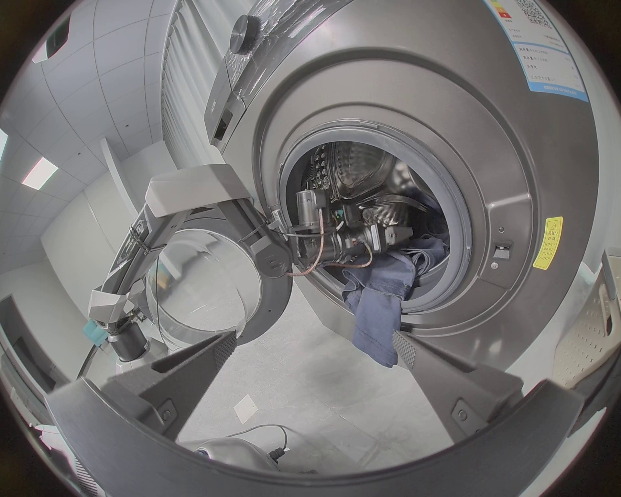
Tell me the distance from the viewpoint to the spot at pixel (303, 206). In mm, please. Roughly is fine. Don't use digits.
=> Two hundred fifty-six millimetres
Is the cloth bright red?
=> No, it's dark blue.
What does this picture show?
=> A wide-angle view shows a robotic arm reaching into an open front-loading washing machine with fabric hanging out of it.
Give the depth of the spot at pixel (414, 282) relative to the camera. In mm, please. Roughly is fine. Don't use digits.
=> Two hundred eighty-two millimetres
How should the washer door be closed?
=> Clear the arm and fabric from the opening first, then push the door gently until it latches.
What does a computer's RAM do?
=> It temporarily holds the data and programs the computer is currently using.
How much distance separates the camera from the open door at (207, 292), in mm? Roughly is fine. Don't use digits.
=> Three hundred eighty-two millimetres
